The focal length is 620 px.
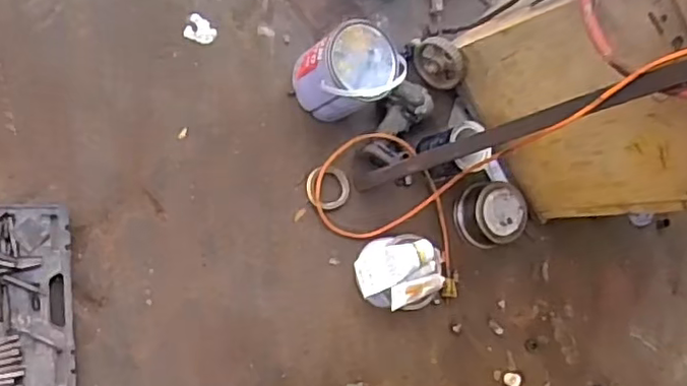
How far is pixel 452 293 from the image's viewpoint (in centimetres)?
146.6

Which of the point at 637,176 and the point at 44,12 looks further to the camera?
the point at 637,176

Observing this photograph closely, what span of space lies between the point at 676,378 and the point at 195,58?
60.86 inches

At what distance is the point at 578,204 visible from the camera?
1.467 m

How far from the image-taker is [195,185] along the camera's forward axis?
120.3cm

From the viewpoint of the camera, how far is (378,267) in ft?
4.192

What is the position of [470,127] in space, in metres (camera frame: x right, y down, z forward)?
(0.259, -0.133, 1.380)

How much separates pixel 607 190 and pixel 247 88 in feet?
2.566

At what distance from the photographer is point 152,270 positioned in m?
1.145

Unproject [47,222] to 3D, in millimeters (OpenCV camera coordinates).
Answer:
(-528, 52, 1044)

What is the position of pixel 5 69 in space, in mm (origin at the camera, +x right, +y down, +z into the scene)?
(-598, -218, 1058)

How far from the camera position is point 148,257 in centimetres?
114.5

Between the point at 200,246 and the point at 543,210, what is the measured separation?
2.708ft

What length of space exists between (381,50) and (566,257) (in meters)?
0.755

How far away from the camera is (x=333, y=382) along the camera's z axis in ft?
4.298

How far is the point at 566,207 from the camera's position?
1508mm

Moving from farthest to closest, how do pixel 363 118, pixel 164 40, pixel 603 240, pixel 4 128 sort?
pixel 603 240 > pixel 363 118 > pixel 164 40 > pixel 4 128

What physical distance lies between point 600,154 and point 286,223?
643 mm

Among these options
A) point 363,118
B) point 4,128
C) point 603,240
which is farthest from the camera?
point 603,240

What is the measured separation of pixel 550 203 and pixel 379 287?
1.611 ft

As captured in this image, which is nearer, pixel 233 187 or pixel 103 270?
pixel 103 270

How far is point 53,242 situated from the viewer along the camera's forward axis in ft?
3.418
